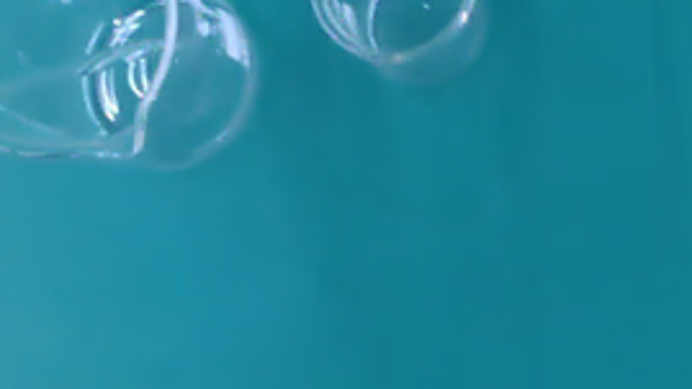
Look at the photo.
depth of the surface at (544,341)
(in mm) 454 mm
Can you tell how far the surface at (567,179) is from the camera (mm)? 455 mm
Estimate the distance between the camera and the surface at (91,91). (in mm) 497 mm
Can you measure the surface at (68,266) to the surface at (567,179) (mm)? 211 mm
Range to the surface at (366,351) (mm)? 469 mm
